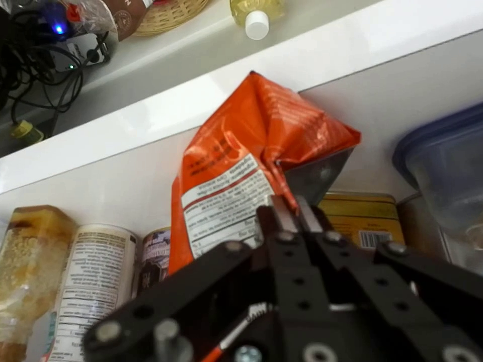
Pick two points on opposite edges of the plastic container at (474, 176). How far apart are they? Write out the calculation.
Real size ~ 6.8 cm
Opposite edges: (465, 109), (465, 242)
Size in pixels = 242 - 109 = 133 px
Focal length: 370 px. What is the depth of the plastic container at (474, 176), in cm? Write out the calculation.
Distance from the camera = focal length * real size / size in pixels = 370 * 6.8 / 133 = 18.9 cm
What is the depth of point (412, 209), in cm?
25.5
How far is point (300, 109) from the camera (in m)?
0.165
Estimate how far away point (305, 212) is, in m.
0.151
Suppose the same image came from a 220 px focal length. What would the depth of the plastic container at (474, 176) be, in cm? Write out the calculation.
Distance from the camera = focal length * real size / size in pixels = 220 * 6.8 / 133 = 11.2 cm
